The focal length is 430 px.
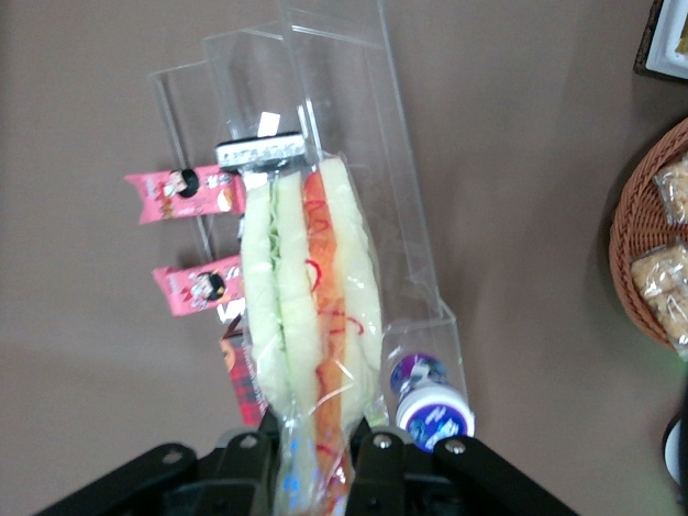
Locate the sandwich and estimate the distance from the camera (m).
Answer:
(308,324), 0.148 m

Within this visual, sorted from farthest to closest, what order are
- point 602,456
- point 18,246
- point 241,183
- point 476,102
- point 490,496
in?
point 602,456, point 18,246, point 476,102, point 241,183, point 490,496

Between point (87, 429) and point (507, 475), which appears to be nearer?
point (507, 475)

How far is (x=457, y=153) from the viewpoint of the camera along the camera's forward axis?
48.9 centimetres

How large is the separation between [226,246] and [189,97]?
17.6 centimetres

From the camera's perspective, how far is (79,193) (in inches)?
19.91

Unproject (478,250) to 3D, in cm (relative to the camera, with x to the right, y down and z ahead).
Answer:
(16.3, -0.9, 51.1)

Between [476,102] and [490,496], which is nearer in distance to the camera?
[490,496]

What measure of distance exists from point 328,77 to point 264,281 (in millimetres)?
376

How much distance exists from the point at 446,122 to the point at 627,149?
0.213m

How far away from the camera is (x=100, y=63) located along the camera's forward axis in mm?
477

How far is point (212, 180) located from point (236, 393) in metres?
0.219

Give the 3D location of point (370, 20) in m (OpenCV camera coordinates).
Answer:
(0.030, -0.261, 0.463)

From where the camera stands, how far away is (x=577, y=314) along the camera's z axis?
20.66 inches

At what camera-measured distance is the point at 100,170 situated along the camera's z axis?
50.0 cm

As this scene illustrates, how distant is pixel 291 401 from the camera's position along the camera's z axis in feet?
0.445

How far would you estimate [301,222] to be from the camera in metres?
0.180

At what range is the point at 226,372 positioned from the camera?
0.547m
